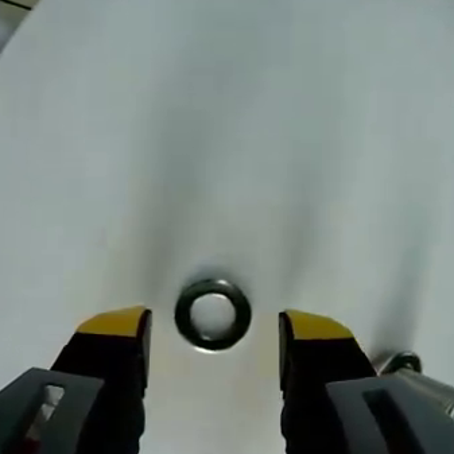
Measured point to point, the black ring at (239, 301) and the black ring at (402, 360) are 3.9 inches apart.
